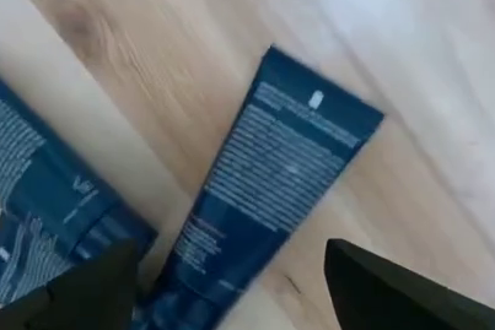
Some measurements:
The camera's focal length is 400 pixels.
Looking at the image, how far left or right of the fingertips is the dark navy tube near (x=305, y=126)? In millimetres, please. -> 24 mm right
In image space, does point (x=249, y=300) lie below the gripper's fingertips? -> yes
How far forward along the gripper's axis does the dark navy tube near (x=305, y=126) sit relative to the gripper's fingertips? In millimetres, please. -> 28 mm
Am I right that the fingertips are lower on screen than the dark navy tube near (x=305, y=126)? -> yes
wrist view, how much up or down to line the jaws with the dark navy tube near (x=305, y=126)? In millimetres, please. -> 30 mm up
